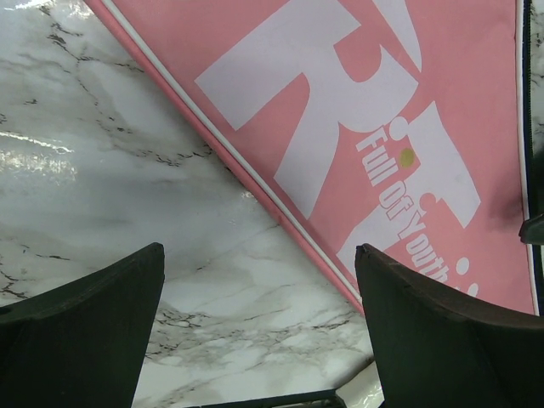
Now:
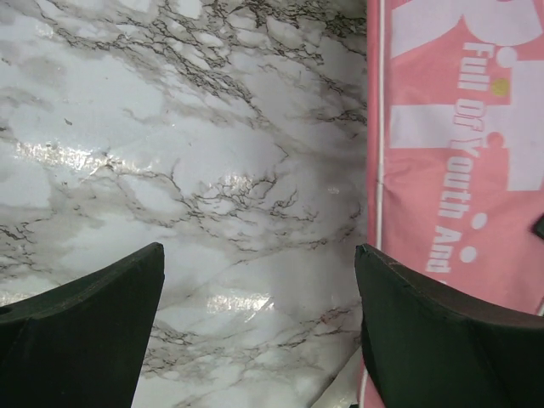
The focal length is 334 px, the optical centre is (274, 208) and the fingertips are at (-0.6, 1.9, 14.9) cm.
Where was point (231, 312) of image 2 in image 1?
[256, 290]
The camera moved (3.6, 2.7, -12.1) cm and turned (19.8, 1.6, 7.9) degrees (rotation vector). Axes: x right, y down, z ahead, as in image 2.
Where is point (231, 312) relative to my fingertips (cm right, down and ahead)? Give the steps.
Same point in image 1: (256, 290)
Lens distortion: small
Without the rotation = (256, 290) rotated by (-19.8, -1.6, -7.9) degrees = (265, 433)
Disparity in y = 433 − 312 = 121 px
Pixels from centre = 433 − 208 = 225 px
Depth = (focal length × move down − pixels from centre × move ahead) ÷ disparity = (334 × 2.7 − 225 × (-12.1)) ÷ 121 = (901.8 − (-2722.5)) ÷ 121 = 3624.3 ÷ 121 = 30.0 cm
Right of the camera = (x − centre x) × depth ÷ focal length = (231 − 274) × 30.0 ÷ 334 = -3.9 cm
Down from the camera = (y − centre y) × depth ÷ focal length = (312 − 208) × 30.0 ÷ 334 = 9.3 cm
From the fingertips = (right, down, depth) − fingertips = (-3.9, 9.3, 30.0) − (-0.6, 1.9, 14.9) = (-3.3, 7.4, 15.1) cm
Between the fingers? no
